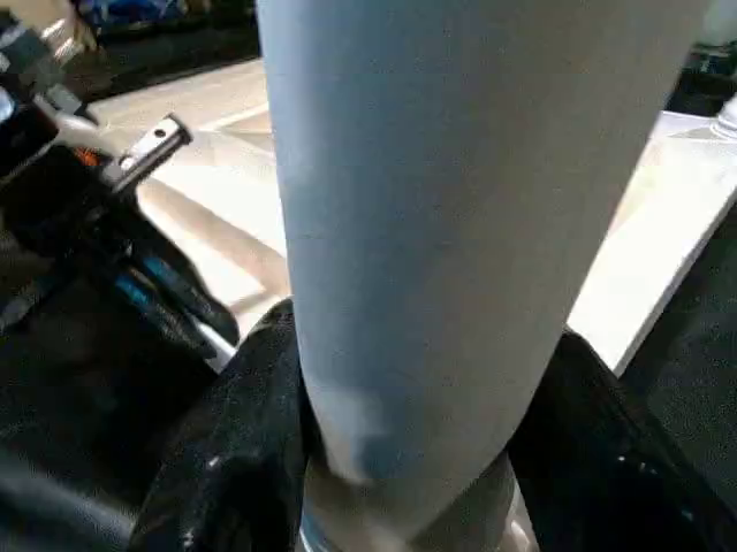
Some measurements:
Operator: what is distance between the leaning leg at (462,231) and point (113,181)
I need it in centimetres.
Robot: 18.5 cm
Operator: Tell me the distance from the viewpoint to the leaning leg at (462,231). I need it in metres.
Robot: About 0.047 m from the camera.
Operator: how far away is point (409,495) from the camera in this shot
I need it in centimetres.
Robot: It's 7.4 cm away.
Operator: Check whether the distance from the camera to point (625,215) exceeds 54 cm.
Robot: No
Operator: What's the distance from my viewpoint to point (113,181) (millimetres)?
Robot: I'd estimate 186 mm.
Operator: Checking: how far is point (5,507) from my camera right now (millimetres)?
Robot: 204 mm from the camera.
